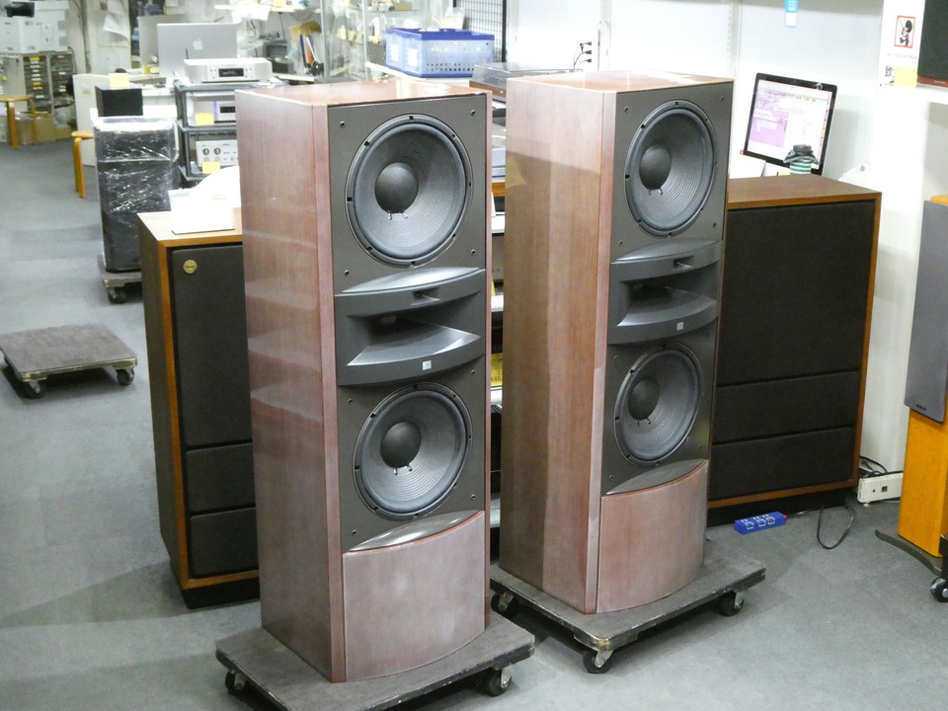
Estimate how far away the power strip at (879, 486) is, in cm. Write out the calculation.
Edge pixels: (856, 492), (902, 484)
Actual size: about 14.7 cm
Apparent size = sqrt((902 - 856)^2 + (492 - 484)^2) = 47 px
Focal length: about 1290 px
Distance from the camera = focal length * actual size / apparent size = 1290 * 14.7 / 47 = 403.5 cm
